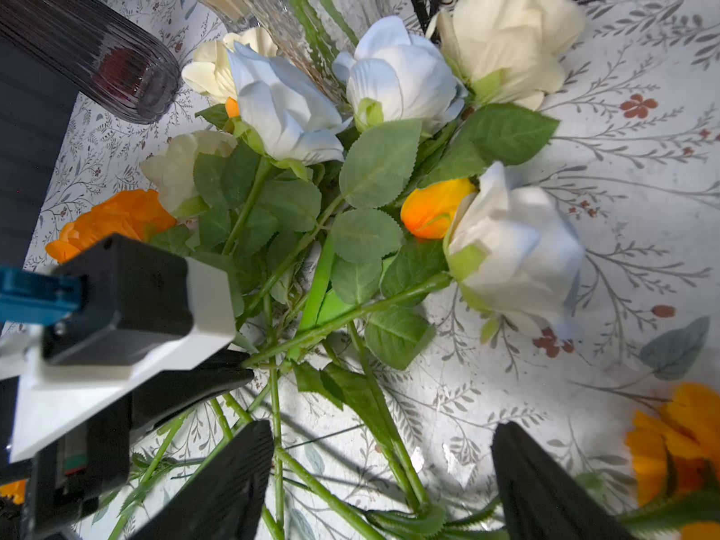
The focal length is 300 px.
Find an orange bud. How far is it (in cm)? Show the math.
Location: (434, 209)
Opposite edges: (413, 234), (452, 180)
Size in the image = sqrt((452 - 413)^2 + (234 - 180)^2) = 67 px
Physical size ≈ 3.6 cm
Distance from the camera = focal length * physical size / size in the image = 300 * 3.6 / 67 = 16.1 cm
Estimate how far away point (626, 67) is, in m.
0.172
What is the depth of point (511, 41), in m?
0.150
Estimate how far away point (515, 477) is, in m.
0.074
